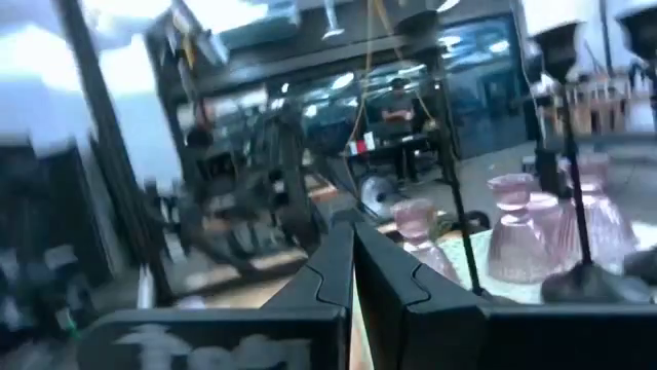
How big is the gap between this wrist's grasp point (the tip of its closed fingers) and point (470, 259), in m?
0.172

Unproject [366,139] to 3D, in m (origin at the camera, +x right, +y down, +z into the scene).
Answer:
(0.441, -0.508, 3.691)

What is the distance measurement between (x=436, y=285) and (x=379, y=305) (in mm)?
17

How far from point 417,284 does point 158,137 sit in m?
2.660

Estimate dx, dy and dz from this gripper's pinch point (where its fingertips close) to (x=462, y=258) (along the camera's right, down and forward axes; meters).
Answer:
(0.140, 0.062, 0.261)

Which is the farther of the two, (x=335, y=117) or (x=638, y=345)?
(x=335, y=117)

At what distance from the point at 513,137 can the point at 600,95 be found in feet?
4.027

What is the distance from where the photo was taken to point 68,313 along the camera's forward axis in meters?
0.750

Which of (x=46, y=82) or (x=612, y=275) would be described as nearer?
(x=612, y=275)

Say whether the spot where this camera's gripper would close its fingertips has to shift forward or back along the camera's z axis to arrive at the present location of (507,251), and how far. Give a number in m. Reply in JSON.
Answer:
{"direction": "forward", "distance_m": 0.200}

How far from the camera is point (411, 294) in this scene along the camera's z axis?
0.207ft

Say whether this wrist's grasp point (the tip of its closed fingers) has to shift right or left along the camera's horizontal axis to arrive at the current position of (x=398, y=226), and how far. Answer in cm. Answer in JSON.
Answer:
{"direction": "right", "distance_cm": 5.5}

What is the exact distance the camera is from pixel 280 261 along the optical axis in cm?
81.0

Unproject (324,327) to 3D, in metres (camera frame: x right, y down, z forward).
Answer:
(0.000, 0.014, 0.034)

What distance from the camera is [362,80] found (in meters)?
3.554

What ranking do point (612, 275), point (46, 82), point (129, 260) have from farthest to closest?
point (46, 82), point (129, 260), point (612, 275)

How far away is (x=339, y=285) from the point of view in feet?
0.217

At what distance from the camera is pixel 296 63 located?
3319 millimetres

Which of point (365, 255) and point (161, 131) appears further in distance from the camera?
point (161, 131)

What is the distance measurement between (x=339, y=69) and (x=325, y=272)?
3.660 meters

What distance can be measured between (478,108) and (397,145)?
133.0 centimetres

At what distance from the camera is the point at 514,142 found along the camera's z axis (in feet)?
13.872

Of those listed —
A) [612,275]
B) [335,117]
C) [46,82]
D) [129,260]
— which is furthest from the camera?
[335,117]

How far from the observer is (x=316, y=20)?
10.845 feet

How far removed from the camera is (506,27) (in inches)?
158.85

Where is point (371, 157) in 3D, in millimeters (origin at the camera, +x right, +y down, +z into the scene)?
(505, -317, 3839)

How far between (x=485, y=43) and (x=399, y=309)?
4822 millimetres
